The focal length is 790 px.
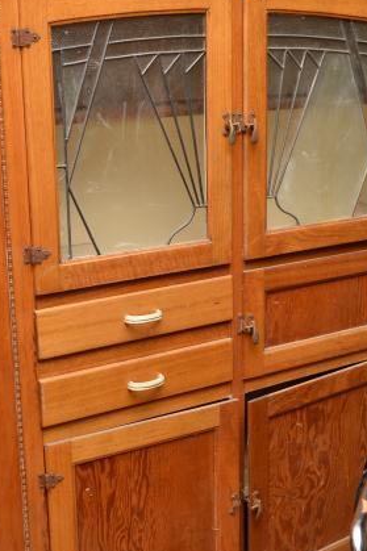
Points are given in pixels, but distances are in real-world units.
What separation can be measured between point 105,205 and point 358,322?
746 millimetres

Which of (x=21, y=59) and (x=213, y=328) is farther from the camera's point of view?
(x=213, y=328)

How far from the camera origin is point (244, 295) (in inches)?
71.2

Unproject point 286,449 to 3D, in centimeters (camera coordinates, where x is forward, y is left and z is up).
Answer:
(195, -25, -42)

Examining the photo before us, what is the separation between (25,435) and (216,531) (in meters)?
0.56

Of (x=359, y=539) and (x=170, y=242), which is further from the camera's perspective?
(x=170, y=242)

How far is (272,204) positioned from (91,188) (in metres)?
0.44

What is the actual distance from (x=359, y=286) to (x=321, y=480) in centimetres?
50

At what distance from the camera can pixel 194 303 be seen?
5.70ft

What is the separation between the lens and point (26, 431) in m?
1.60

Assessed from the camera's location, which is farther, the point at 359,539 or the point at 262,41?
the point at 262,41

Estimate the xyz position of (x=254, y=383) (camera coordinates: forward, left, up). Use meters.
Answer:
(1.88, -0.16, -0.25)

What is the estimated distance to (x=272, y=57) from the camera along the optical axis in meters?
1.75

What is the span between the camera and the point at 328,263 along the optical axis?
1.91 meters

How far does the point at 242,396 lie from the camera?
1863mm

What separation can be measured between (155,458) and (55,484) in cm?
24

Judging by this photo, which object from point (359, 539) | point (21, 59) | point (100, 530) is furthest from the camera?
point (100, 530)

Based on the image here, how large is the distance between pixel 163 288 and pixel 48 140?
1.35ft

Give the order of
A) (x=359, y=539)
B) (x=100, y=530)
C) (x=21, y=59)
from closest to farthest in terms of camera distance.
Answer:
1. (x=359, y=539)
2. (x=21, y=59)
3. (x=100, y=530)

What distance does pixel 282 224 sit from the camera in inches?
72.9

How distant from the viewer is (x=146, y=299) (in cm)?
168

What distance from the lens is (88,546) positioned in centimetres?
172

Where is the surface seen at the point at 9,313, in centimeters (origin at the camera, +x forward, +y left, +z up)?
(153, 34, -7)
